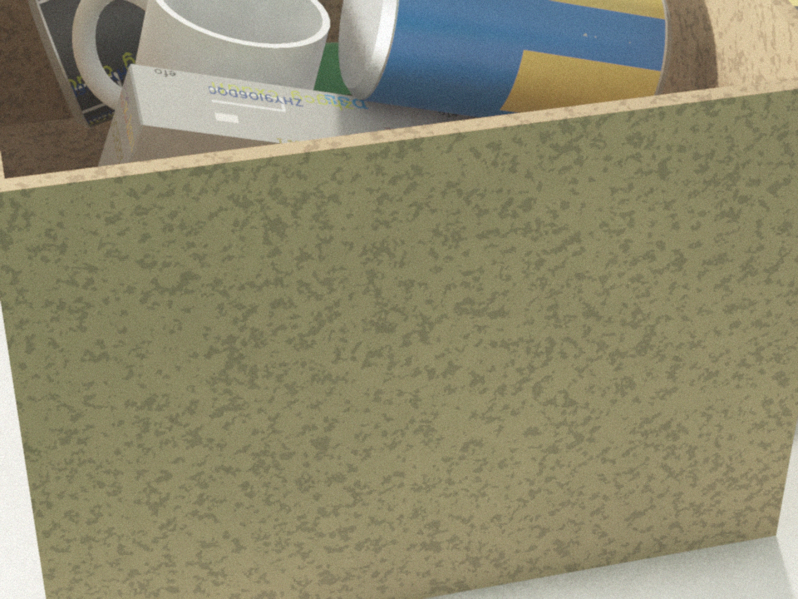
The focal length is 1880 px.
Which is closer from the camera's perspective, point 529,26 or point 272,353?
point 272,353

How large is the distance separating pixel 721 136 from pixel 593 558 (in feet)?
0.66

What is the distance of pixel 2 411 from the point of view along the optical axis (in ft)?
2.78

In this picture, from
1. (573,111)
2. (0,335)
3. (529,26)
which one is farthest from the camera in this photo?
(0,335)

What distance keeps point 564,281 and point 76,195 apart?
18.0 cm

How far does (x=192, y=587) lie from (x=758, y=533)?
23.8 centimetres

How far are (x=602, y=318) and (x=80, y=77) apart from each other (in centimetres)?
32.1

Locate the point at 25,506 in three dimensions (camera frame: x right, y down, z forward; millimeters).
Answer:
(-159, 88, 800)

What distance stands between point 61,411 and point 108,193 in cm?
9.1

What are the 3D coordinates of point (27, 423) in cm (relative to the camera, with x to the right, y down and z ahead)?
(-12.9, 4.3, 65.6)

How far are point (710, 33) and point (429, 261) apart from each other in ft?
0.60

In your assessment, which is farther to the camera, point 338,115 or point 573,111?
point 338,115

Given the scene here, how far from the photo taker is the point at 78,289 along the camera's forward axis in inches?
24.69

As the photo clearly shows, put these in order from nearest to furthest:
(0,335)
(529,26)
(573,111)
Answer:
(573,111), (529,26), (0,335)

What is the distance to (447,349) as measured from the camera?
0.68 meters

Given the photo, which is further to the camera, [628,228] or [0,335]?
[0,335]

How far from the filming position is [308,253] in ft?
2.10

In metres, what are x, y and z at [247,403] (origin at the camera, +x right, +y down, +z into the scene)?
(-0.054, 0.037, 0.675)

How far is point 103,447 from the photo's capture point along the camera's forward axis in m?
0.67

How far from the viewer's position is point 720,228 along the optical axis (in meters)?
0.68

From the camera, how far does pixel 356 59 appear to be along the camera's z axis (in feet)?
2.44

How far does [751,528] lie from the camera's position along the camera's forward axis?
2.568ft

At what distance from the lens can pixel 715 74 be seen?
2.505 feet
